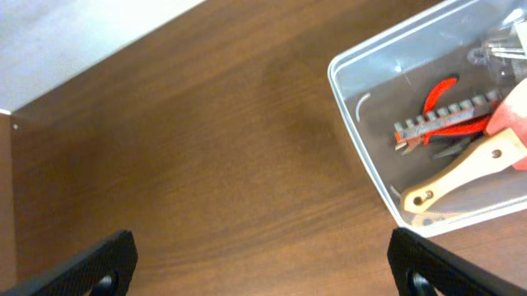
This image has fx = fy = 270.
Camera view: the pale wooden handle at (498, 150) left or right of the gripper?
right
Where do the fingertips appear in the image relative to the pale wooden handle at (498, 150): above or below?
below
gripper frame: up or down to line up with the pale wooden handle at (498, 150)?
down
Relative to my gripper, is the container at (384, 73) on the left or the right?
right
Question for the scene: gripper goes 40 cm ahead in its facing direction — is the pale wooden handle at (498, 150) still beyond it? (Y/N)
N
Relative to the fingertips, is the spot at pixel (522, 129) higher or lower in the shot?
higher
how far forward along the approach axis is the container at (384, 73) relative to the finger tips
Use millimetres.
264
